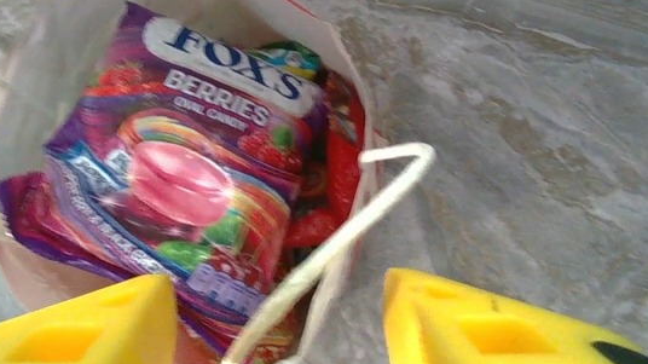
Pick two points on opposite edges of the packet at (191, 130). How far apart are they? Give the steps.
Actual size: about 12.5 cm
Edges: (112, 276), (236, 48)
Apparent size = sqrt((236 - 112)^2 + (276 - 48)^2) = 260 px
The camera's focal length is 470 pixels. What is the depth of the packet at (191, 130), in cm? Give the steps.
Distance = focal length * actual size / apparent size = 470 * 12.5 / 260 = 22.6 cm
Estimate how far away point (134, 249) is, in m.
0.194
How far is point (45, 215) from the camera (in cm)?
20.2
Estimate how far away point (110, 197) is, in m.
0.206
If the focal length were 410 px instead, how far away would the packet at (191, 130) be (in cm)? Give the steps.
Distance = focal length * actual size / apparent size = 410 * 12.5 / 260 = 19.7 cm
